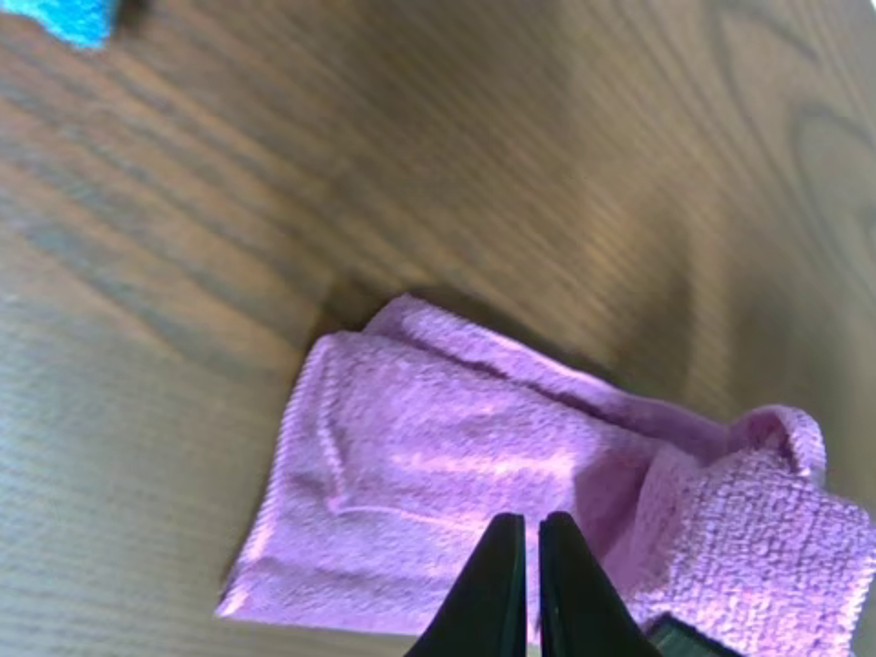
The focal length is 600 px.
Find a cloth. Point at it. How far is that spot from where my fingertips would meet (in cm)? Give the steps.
Where the fingertips would meet: at (517, 539), depth ≈ 9.5 cm
Cloth: at (448, 429), depth ≈ 19.7 cm
Ahead = object depth − fingertip depth = 19.7 − 9.5 = 10.2 cm
Right of the fingertips ≈ -2.4 cm
Down from the fingertips ≈ 0.0 cm
Distance = √(ahead² + right² + down²) = √(10.2² + (-2.4)² + 0.0²) = 10.5 cm
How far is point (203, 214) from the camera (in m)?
0.176
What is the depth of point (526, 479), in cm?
21.0
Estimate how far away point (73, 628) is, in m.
0.173
